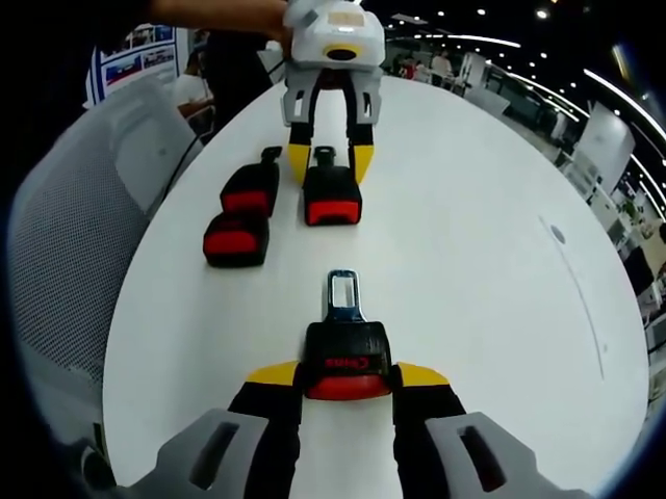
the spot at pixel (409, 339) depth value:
5.8 inches
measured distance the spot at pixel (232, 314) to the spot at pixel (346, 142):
11.6 inches
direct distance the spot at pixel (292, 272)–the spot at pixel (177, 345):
4.5 inches
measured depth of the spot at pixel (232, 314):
5.9 inches
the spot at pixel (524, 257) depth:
8.2 inches
